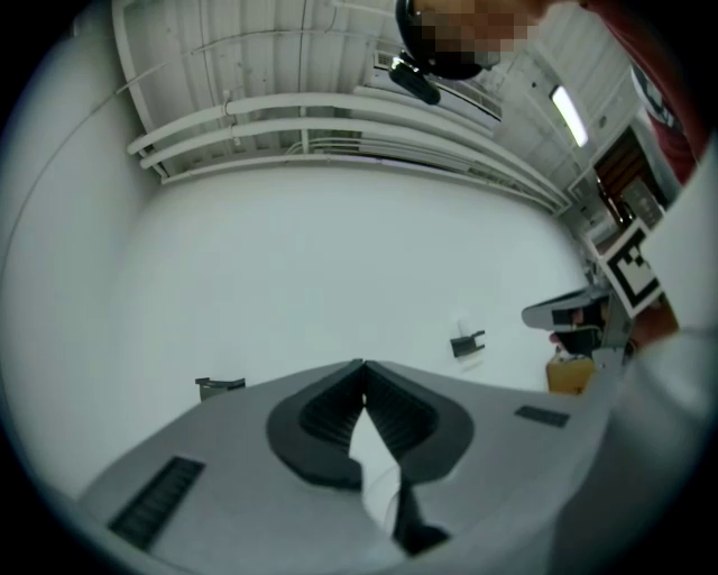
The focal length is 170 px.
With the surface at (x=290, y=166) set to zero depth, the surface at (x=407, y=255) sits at -10 inches.
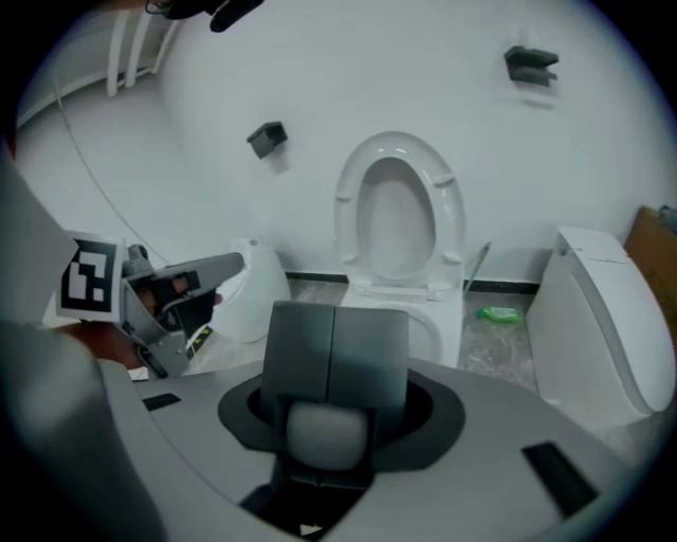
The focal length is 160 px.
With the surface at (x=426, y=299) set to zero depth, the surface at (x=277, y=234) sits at 29 inches.
